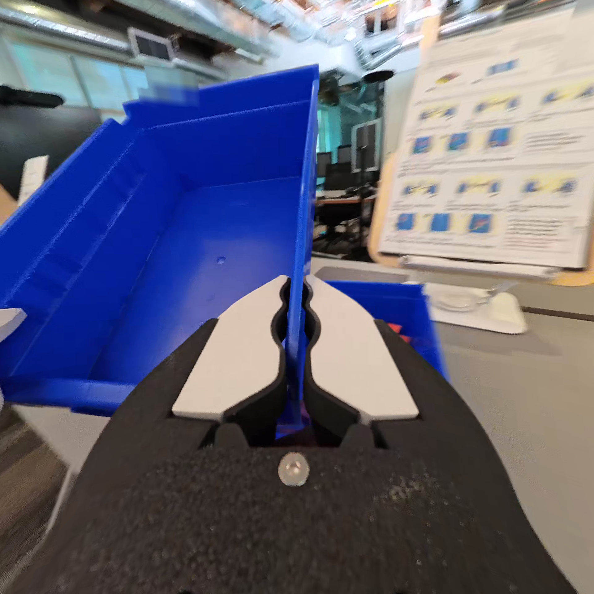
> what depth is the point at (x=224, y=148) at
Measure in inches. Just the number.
11.3
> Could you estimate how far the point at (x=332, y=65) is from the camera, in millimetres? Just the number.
4303
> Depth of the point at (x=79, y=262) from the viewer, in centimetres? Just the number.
21.1
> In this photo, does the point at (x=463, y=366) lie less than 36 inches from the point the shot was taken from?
Yes.
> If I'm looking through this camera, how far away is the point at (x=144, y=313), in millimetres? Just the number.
238
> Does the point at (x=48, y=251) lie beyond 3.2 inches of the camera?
Yes.
